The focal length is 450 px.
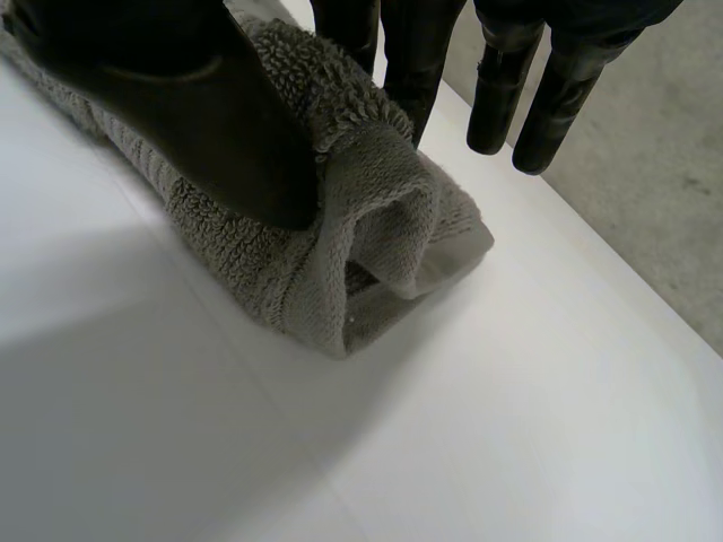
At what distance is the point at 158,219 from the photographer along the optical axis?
0.25 meters

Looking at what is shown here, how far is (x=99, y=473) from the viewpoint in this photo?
183 millimetres

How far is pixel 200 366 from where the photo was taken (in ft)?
0.73

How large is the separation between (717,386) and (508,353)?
29.6cm

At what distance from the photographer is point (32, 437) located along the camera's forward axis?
0.18m

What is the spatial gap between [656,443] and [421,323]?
0.23m

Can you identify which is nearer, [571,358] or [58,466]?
[58,466]

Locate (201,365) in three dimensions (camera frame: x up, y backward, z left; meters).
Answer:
(-0.049, -0.223, 0.078)

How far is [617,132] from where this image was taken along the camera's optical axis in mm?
520

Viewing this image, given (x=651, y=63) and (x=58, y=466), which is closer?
(x=58, y=466)

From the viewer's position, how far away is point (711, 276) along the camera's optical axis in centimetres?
50.0

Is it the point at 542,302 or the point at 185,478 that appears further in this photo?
the point at 542,302

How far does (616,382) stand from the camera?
380mm

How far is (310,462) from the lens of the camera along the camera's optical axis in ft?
0.73

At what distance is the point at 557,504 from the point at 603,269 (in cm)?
28.5

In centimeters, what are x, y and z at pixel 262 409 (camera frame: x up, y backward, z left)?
(-7.2, -22.6, 4.8)

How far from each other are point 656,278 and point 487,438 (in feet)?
1.25

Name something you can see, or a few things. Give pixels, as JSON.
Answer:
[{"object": "towel", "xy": [373, 260]}]
